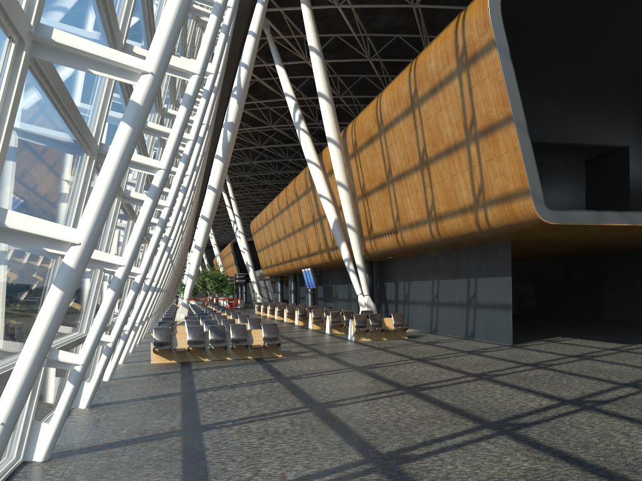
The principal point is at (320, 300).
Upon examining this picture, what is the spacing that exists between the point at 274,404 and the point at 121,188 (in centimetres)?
405

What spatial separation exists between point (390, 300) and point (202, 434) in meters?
19.1

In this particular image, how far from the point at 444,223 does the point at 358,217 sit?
7.12 metres

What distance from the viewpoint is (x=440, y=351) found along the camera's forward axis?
1486cm

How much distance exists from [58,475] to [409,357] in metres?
9.50

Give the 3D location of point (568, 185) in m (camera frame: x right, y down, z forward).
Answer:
(9.68, -4.48, 21.57)

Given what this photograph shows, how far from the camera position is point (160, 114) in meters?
11.2

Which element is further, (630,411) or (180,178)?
(180,178)

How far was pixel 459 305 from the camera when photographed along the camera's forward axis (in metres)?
19.0

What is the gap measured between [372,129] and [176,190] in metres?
11.8

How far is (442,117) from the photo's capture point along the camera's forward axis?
14.4m

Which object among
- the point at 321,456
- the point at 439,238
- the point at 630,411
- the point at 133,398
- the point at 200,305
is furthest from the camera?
the point at 200,305

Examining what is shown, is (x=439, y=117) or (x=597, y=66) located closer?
(x=439, y=117)

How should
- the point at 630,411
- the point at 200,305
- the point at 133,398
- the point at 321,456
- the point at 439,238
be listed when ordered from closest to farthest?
the point at 321,456 < the point at 630,411 < the point at 133,398 < the point at 439,238 < the point at 200,305

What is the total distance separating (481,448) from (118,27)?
5.66 meters

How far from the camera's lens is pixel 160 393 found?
9.46 metres

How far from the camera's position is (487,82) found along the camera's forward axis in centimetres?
1227

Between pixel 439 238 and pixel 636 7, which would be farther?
pixel 439 238

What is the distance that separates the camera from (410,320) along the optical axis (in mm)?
23077

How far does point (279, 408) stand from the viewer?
809 cm

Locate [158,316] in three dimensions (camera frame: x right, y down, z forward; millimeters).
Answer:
(-10125, 1010, 34532)

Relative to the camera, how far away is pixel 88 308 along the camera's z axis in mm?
8199

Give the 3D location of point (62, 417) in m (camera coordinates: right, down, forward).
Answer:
(-2.70, 1.22, 5.77)
